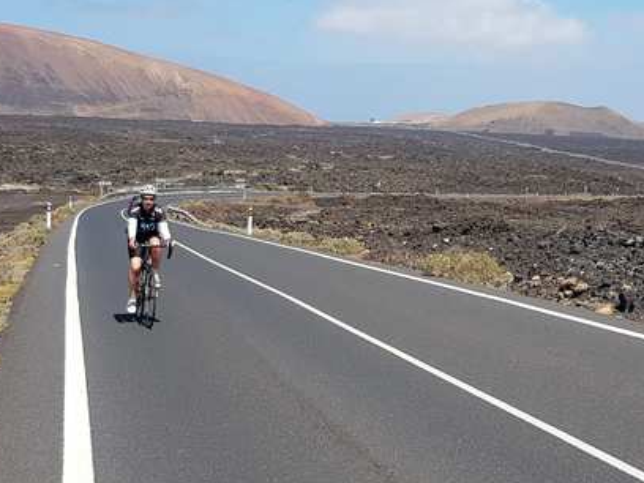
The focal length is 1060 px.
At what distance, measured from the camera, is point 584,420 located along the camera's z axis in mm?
8793

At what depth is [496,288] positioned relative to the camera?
2152 centimetres

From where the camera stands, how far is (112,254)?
28.0 metres

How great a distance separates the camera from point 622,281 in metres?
22.8

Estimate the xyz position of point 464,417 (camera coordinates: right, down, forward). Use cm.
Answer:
(121, 148, 903)

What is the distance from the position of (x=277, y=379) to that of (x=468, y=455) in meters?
3.49

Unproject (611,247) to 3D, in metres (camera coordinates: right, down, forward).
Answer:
(8.77, 0.19, 31.70)

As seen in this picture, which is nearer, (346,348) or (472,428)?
(472,428)

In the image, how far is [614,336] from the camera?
1331 centimetres

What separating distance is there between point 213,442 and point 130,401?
6.06 feet

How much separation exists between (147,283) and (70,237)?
19.3 meters

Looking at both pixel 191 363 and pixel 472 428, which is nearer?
pixel 472 428

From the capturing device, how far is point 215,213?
53526mm

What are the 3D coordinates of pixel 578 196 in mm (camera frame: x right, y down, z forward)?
(17671, -3056, 72156)

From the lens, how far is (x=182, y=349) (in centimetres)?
1309

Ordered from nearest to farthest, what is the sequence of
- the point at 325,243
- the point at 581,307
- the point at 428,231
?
the point at 581,307 < the point at 325,243 < the point at 428,231

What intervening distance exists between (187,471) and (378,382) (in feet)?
11.1

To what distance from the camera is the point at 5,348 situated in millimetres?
13055

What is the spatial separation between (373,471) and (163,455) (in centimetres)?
161

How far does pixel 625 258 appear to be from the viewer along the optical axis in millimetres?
28126

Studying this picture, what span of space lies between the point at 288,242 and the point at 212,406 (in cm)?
2551

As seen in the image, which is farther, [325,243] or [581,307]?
[325,243]

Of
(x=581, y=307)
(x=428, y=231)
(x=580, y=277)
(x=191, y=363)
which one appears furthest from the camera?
(x=428, y=231)
